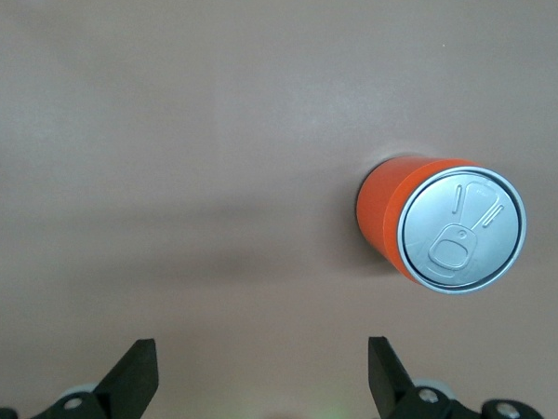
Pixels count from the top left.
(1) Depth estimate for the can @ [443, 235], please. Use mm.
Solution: It's about 447 millimeters away.
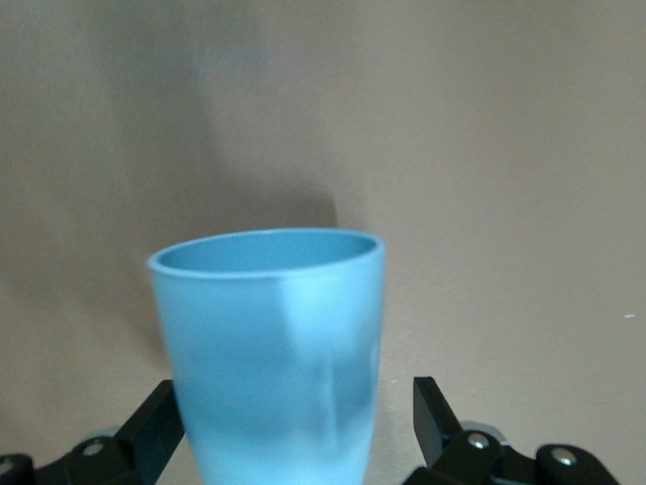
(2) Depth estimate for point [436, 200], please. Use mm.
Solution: It's about 187 millimeters away.
